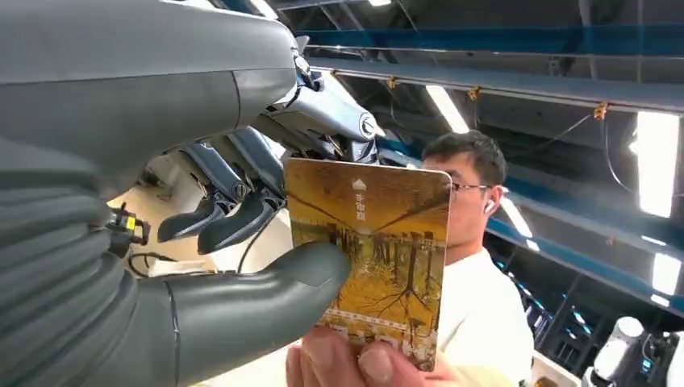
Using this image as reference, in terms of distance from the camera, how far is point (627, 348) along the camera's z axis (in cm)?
140.9

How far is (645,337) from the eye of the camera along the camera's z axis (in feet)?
4.618

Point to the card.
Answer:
[376,242]
